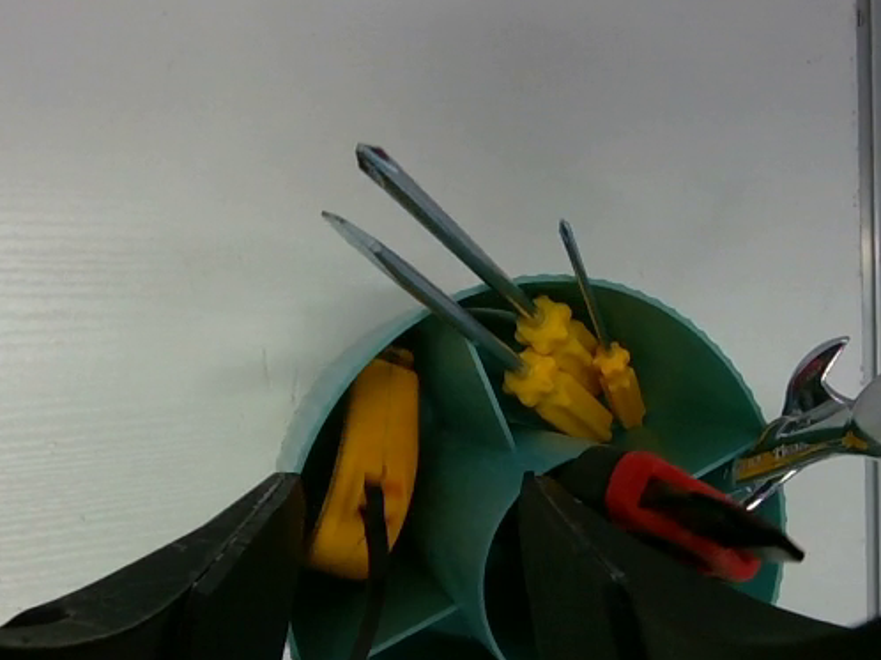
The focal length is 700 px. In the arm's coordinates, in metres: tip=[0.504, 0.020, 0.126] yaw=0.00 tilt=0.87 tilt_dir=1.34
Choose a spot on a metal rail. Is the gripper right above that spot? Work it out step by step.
Metal rail: pixel (865, 147)
Going straight down, the gripper lands at: (380, 472)
Gap right in the image ≈ 0.270 m
Gap up in the image ≈ 0.138 m
Image right, in the arm's axes = (cos(yaw), sin(yaw)) = (cos(0.00), sin(0.00)) = (1.000, 0.000)
Image up, in the arm's axes = (-sin(yaw), cos(yaw)) = (0.000, 1.000)
Move = gap right × image right + gap up × image up = 0.270 × (1.000, 0.000) + 0.138 × (0.000, 1.000) = (0.270, 0.138) m
Target = tip + move = (0.504, 0.020) + (0.270, 0.138) = (0.774, 0.158) m
Distance to move = √(0.270² + 0.138²) = 0.303 m
Lined up (within 0.02 m)? 0.303 ≥ 0.02, so no
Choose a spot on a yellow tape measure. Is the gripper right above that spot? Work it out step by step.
Yellow tape measure: pixel (374, 445)
Going straight down, the gripper lands at: (380, 472)
Gap right in the image ≈ 0.000 m
Gap up in the image ≈ 0.006 m
Image right, in the arm's axes = (cos(yaw), sin(yaw)) = (cos(0.00), sin(0.00)) = (1.000, 0.000)
Image up, in the arm's axes = (-sin(yaw), cos(yaw)) = (0.000, 1.000)
Move = gap right × image right + gap up × image up = 0.000 × (1.000, 0.000) + 0.006 × (0.000, 1.000) = (0.000, 0.006) m
Target = tip + move = (0.504, 0.020) + (0.000, 0.006) = (0.504, 0.026) m
Distance to move = √(0.000² + 0.006²) = 0.006 m
Lined up (within 0.02 m)? 0.006 < 0.02, so yes
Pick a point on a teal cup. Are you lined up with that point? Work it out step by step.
Teal cup: pixel (678, 345)
Going straight down, the gripper lands at: (380, 472)
Gap right in the image ≈ 0.088 m
Gap up in the image ≈ 0.033 m
Image right, in the arm's axes = (cos(yaw), sin(yaw)) = (cos(0.00), sin(0.00)) = (1.000, 0.000)
Image up, in the arm's axes = (-sin(yaw), cos(yaw)) = (0.000, 1.000)
Move = gap right × image right + gap up × image up = 0.088 × (1.000, 0.000) + 0.033 × (0.000, 1.000) = (0.088, 0.033) m
Target = tip + move = (0.504, 0.020) + (0.088, 0.033) = (0.592, 0.053) m
Distance to move = √(0.088² + 0.033²) = 0.094 m
Lined up (within 0.02 m)? 0.094 ≥ 0.02, so no
